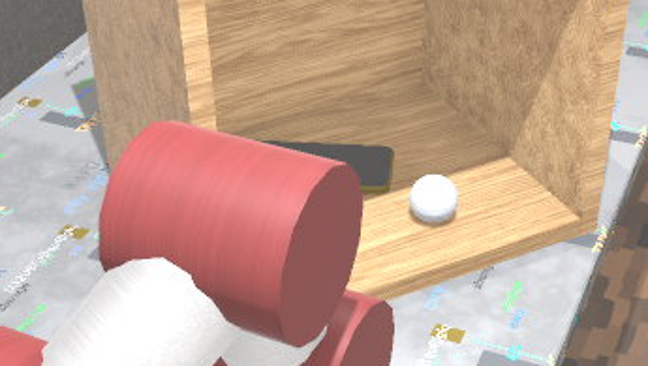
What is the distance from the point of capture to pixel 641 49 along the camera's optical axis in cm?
122.3

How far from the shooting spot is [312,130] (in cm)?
107.7

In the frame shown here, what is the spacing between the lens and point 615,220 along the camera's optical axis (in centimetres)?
99.9

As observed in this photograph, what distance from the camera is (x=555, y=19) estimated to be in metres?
0.91

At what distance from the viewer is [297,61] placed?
106.8cm

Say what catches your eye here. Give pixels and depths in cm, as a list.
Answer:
- ball (432,198): 92.8 cm

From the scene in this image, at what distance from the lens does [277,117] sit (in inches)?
42.95

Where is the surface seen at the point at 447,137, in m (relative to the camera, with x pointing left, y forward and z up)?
(-0.114, 1.060, 0.042)

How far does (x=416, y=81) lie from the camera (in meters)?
1.15

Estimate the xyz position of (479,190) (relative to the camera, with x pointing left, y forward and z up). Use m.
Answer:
(-0.134, 0.990, -0.007)

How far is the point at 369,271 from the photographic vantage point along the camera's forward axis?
903 mm
